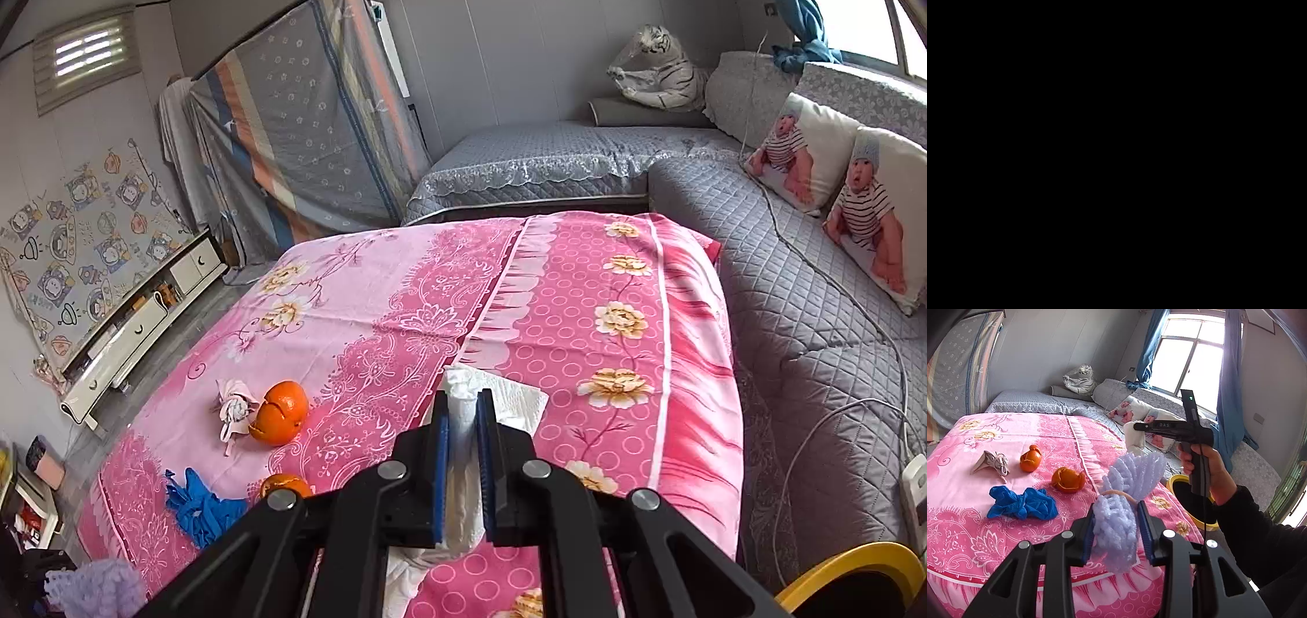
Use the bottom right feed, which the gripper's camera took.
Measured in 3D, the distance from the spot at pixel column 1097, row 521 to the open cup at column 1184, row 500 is 0.574 m.
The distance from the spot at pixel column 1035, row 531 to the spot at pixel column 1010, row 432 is 0.358 m.
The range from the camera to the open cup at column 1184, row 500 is 0.574 m.
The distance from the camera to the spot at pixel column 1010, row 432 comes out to 0.365 m.
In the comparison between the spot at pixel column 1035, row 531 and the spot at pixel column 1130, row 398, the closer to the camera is the spot at pixel column 1035, row 531.
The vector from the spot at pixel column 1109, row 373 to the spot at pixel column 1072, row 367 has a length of 0.764 m.
